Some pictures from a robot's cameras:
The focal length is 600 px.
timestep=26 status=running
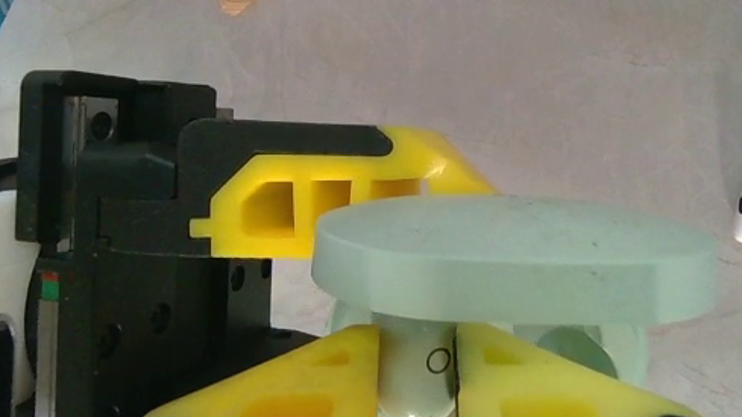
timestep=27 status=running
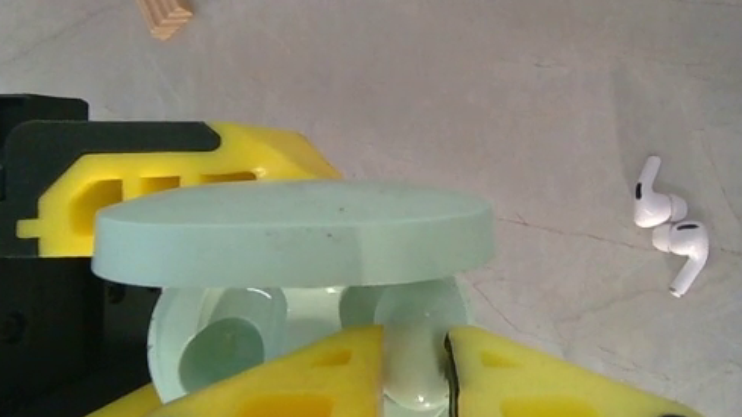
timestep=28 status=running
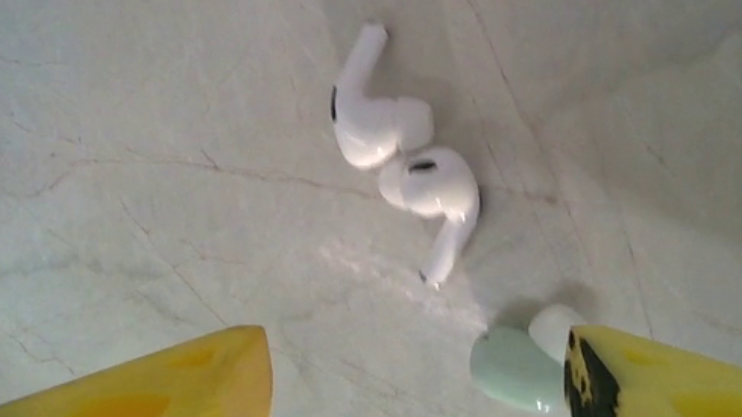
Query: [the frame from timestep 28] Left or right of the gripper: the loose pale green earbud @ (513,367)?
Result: right
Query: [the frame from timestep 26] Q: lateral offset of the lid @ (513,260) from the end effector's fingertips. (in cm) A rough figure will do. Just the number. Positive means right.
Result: +1
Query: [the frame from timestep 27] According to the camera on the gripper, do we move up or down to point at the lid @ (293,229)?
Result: up
